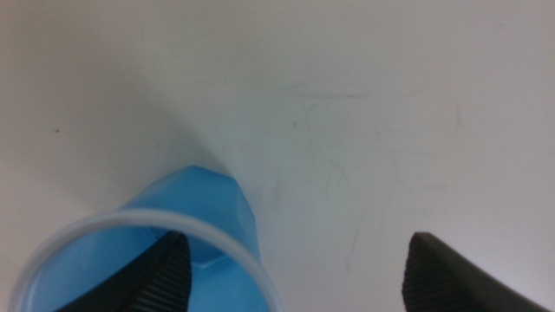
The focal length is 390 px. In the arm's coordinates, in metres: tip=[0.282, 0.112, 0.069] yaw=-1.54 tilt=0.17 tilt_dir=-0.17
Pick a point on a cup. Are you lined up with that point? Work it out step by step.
Cup: at (212, 206)
Where the gripper would land: (286, 211)
Error right in the picture ≈ -0.030 m
Error up in the picture ≈ 0.006 m
Picture right, in the arm's axes = (cos(yaw), sin(yaw)) = (cos(-1.54), sin(-1.54)) = (0.031, -1.000)
Picture up, in the arm's axes = (-sin(yaw), cos(yaw)) = (1.000, 0.031)
Move = error right × picture right + error up × picture up = -0.030 × (0.031, -1.000) + 0.006 × (1.000, 0.031) = (0.005, 0.030) m
Goal = tip + move = (0.282, 0.112) + (0.005, 0.030) = (0.287, 0.142) m
Distance to move = √(0.005² + 0.030²) = 0.030 m
Lined up (within 0.02 m)? 0.030 ≥ 0.02, so no
